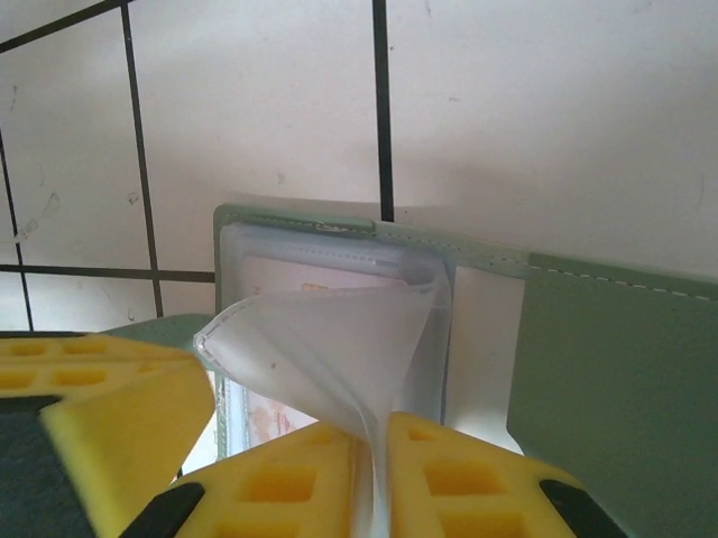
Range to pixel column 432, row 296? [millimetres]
115 mm.
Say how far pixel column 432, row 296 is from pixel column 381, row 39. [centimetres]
6.8 cm.
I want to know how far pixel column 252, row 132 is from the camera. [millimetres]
139 mm.
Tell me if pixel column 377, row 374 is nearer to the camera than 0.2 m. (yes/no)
Yes.
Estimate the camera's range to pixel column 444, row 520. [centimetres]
5.5 cm.
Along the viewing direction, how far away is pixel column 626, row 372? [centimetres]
9.8 cm.
